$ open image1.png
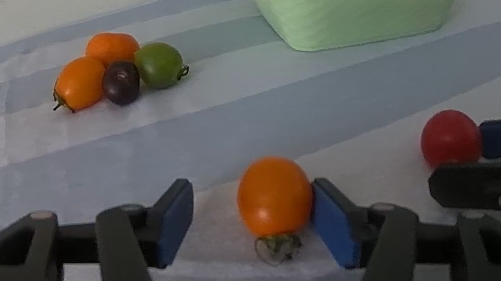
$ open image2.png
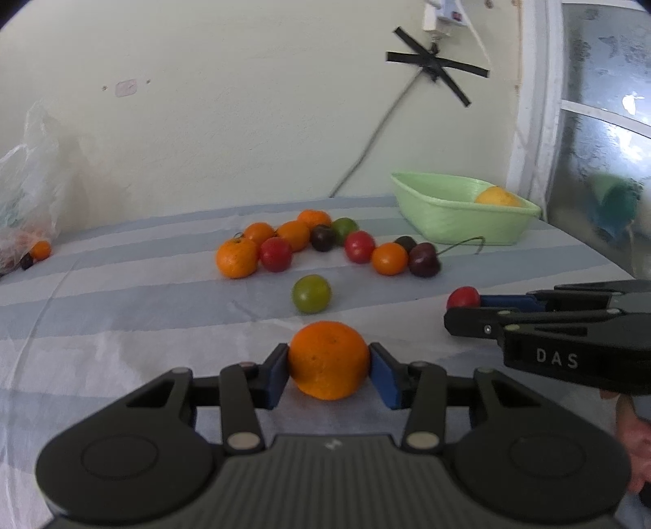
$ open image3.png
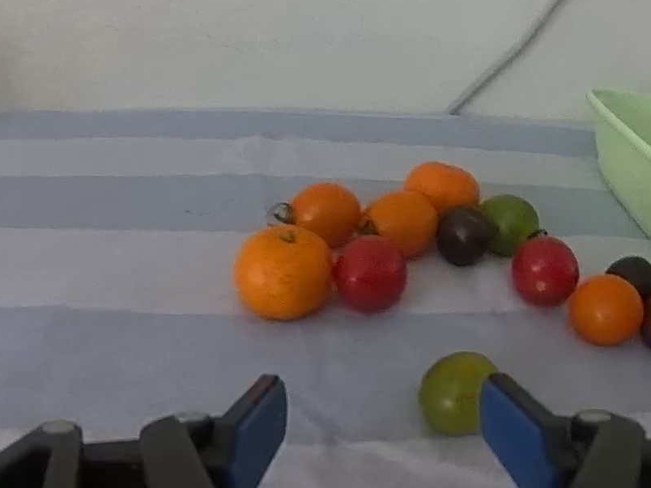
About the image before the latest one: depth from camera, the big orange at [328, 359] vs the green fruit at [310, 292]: closer
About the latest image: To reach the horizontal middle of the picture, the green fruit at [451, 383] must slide left.
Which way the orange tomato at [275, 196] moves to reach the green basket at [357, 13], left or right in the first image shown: right.
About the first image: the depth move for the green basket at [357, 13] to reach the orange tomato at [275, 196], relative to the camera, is closer
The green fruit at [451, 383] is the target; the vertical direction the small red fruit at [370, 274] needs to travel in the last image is down.
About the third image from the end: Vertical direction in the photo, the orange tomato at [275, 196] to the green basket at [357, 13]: up.
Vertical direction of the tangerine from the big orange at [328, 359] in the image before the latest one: up
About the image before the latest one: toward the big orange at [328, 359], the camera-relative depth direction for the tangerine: closer
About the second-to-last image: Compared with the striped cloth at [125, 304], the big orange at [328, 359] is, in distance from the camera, closer.
